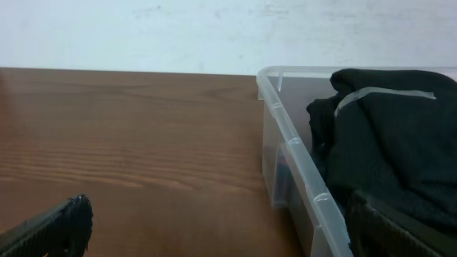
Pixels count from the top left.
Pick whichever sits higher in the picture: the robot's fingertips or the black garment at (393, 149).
the black garment at (393, 149)
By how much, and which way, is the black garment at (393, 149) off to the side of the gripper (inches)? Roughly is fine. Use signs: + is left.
-4
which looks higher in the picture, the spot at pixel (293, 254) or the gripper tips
the gripper tips
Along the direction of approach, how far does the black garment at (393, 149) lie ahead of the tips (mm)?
49
